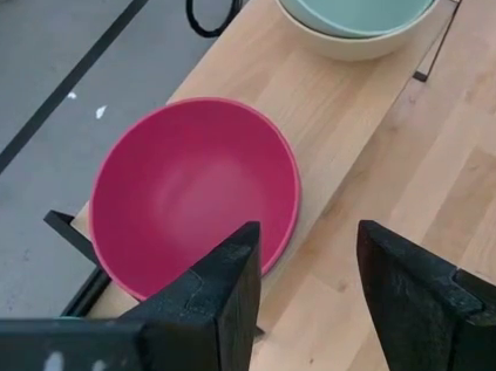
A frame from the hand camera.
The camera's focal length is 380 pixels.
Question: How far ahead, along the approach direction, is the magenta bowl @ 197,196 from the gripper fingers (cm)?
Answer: Approx. 18.5 centimetres.

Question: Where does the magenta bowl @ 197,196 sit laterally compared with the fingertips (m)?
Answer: Maybe 0.078 metres left.

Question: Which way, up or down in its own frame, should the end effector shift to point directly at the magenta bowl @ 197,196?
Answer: Go down.

